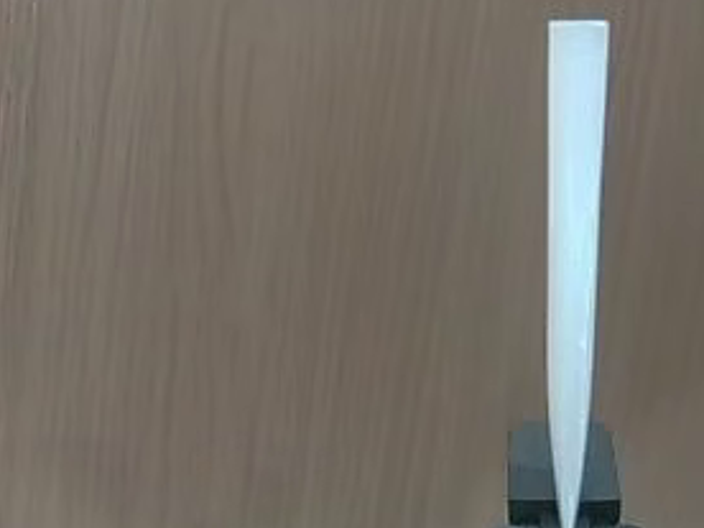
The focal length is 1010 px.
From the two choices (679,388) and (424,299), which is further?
(679,388)

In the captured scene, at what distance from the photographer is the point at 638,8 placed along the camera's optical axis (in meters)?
0.446

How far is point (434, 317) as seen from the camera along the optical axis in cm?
41.4

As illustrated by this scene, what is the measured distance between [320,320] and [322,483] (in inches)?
2.59

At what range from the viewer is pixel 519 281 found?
437 mm

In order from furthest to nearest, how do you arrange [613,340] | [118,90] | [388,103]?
[613,340]
[388,103]
[118,90]

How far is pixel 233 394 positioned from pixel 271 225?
61 mm

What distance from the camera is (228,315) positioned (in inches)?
14.28

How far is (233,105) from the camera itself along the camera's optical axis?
13.76 inches

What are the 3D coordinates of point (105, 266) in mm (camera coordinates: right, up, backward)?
(-76, -1, -336)

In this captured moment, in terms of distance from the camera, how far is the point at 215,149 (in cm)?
34.9

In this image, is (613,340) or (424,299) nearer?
(424,299)

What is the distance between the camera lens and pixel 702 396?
0.527 m

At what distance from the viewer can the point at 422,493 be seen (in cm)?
42.7

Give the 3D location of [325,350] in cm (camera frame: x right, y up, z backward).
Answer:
(-0.9, -3.2, -38.7)

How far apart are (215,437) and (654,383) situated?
0.240 meters

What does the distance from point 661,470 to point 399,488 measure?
17.2 centimetres

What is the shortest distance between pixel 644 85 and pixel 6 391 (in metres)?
0.299

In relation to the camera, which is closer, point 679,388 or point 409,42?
point 409,42

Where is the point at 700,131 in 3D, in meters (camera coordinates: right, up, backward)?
(0.175, 0.067, -0.487)

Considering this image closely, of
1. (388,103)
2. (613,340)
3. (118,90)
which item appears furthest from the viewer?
(613,340)

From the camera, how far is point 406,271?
15.82 inches

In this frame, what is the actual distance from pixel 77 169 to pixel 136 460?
100mm
